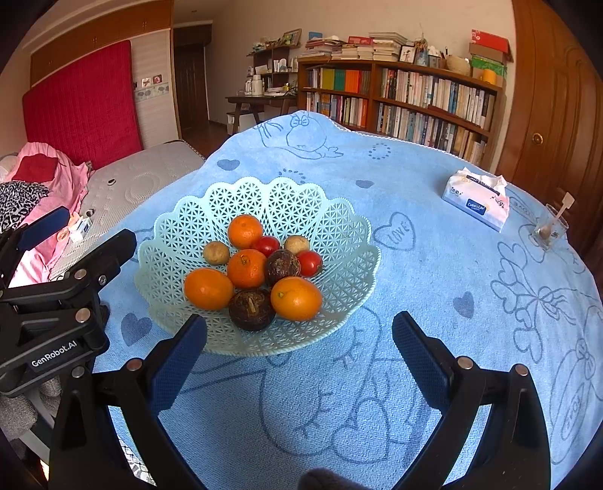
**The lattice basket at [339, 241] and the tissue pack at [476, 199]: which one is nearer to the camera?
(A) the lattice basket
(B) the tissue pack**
A

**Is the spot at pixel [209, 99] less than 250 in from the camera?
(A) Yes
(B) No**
A

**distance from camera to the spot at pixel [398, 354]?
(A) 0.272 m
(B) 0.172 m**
B

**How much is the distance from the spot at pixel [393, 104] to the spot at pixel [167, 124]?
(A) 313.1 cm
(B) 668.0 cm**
A

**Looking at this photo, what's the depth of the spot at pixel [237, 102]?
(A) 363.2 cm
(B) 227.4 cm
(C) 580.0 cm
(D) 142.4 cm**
B

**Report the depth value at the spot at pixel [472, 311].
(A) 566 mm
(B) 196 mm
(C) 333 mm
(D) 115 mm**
B

